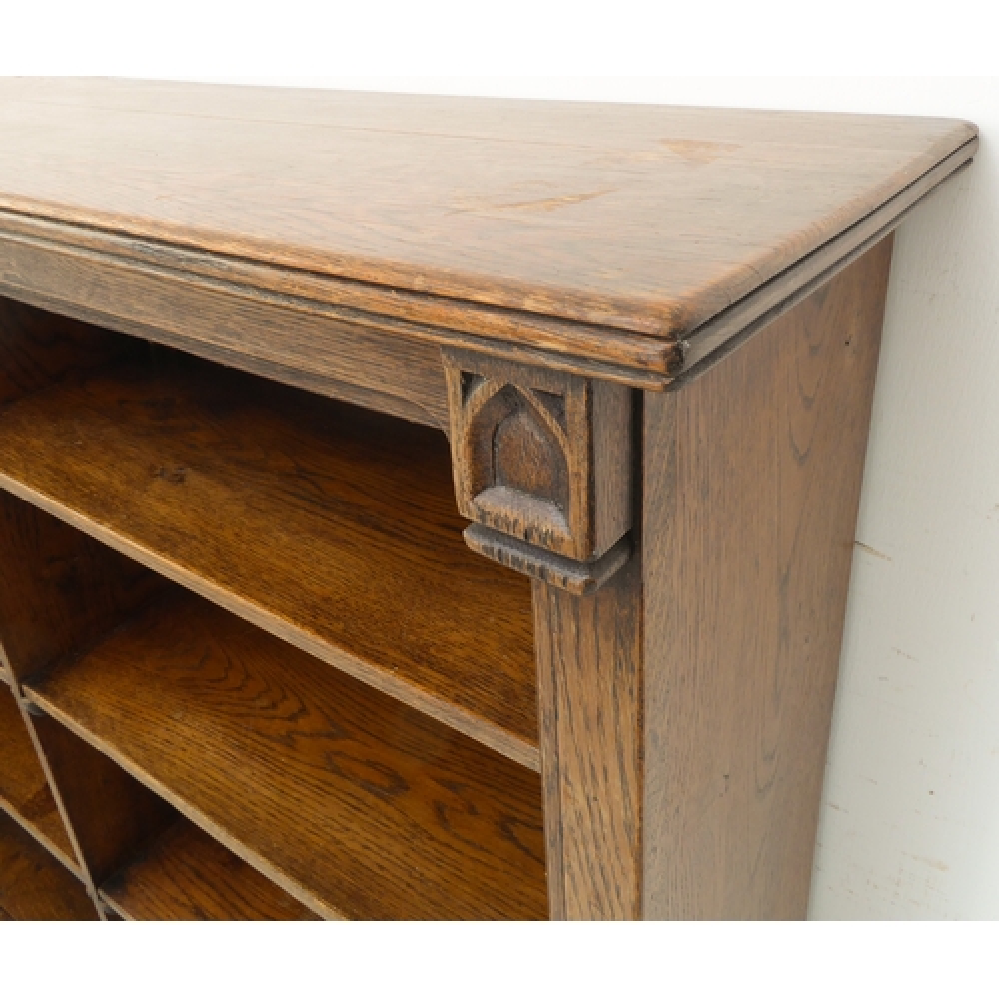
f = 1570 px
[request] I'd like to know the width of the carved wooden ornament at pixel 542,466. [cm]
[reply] 8.3 cm
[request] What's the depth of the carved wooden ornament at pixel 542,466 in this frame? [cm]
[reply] 67.9 cm
